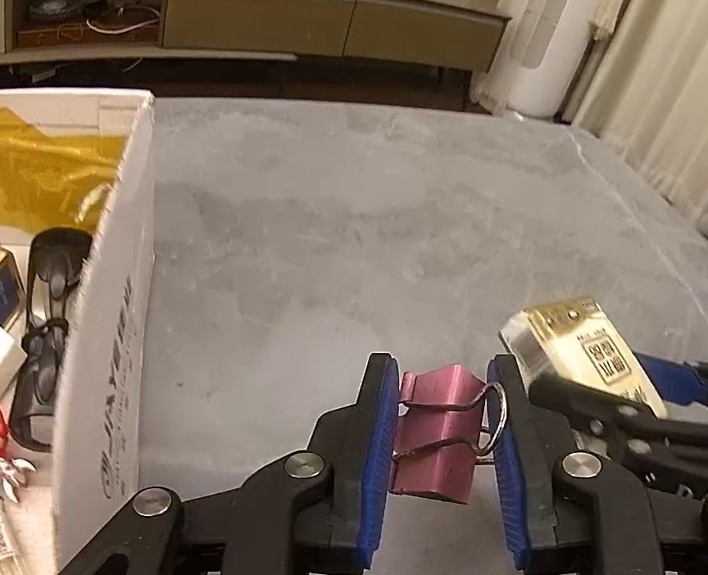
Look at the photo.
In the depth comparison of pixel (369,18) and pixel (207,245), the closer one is pixel (207,245).
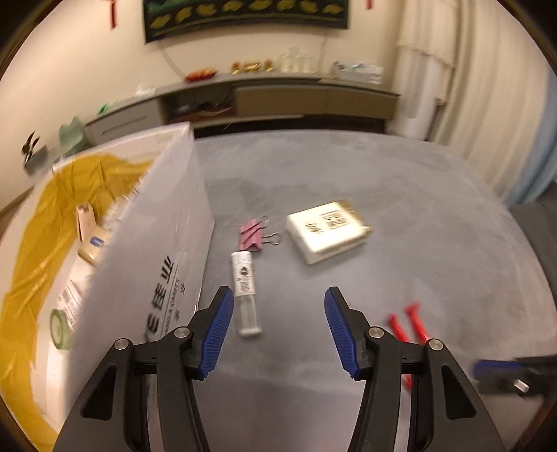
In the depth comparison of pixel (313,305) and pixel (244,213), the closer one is pixel (313,305).
